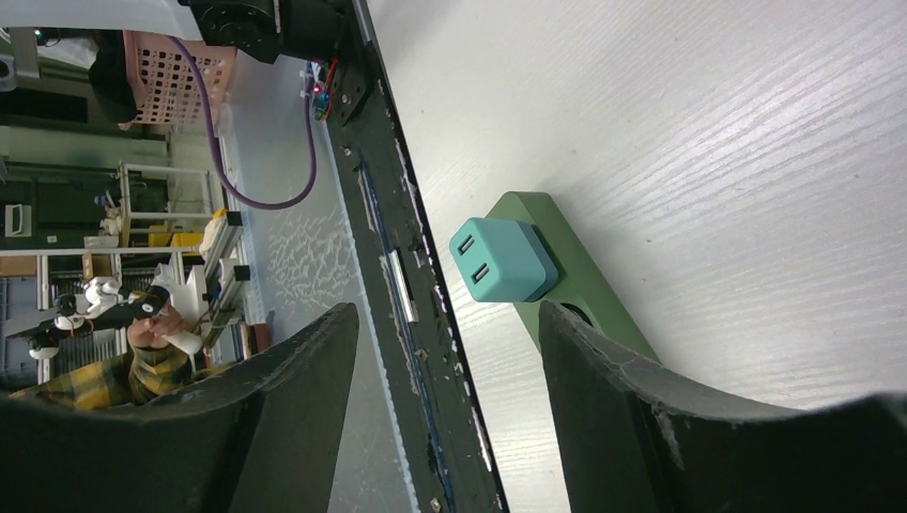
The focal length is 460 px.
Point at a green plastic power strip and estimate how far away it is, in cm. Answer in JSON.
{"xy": [584, 293], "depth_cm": 24.2}
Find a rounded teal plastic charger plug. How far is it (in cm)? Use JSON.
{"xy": [505, 264], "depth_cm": 22.4}
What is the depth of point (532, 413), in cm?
30.8
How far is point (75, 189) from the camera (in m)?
4.338
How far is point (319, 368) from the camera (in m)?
0.105
